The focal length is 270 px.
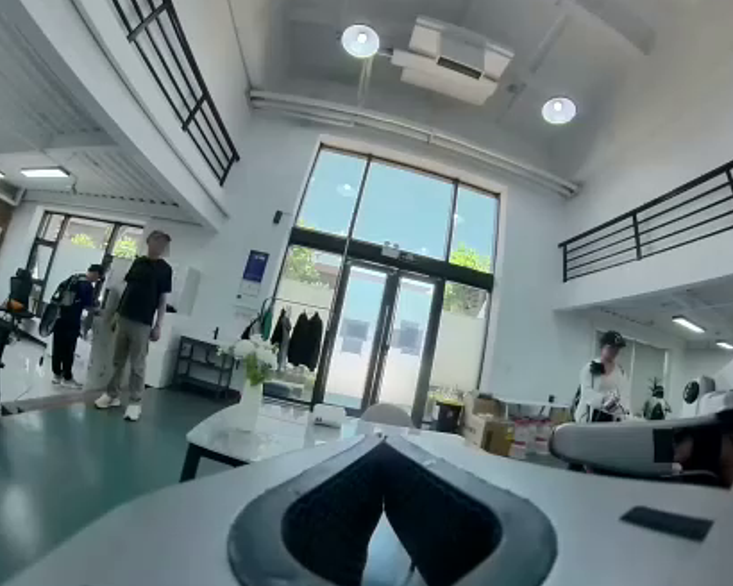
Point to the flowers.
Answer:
(249, 361)

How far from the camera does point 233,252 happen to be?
12.944 ft

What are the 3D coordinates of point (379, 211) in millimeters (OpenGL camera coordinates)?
(227, 1439, -4661)

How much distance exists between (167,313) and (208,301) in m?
0.673

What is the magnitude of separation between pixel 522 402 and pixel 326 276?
3712mm

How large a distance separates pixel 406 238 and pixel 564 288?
121.28 inches

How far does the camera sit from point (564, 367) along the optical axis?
13.562 ft

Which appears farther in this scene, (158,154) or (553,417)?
(553,417)

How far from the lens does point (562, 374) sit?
13.445 feet

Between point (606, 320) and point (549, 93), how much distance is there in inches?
180.42

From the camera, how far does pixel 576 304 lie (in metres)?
3.907

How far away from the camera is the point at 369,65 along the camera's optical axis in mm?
3624

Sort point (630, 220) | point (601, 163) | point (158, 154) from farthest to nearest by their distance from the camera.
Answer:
point (601, 163) > point (630, 220) > point (158, 154)

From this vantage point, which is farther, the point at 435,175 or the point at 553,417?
the point at 435,175

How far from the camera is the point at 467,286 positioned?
4.550 metres

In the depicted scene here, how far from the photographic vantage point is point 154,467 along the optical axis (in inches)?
56.43

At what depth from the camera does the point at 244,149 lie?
432.1 centimetres

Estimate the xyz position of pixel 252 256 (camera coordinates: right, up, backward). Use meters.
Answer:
(-1.727, 0.566, -3.967)
